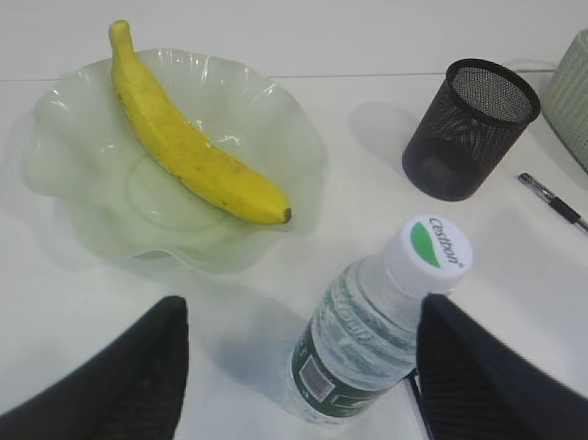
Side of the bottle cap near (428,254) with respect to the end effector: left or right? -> right
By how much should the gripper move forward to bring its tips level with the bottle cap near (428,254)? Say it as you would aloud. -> seventy-four millimetres
